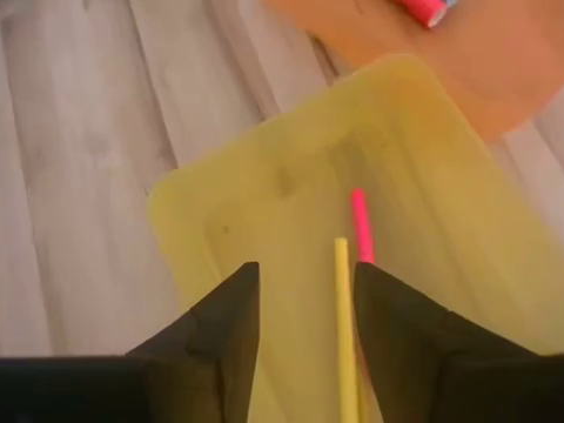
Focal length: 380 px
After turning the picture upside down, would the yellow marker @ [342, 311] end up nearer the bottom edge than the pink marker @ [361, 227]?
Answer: no
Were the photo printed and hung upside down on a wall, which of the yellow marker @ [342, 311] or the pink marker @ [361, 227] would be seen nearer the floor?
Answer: the pink marker
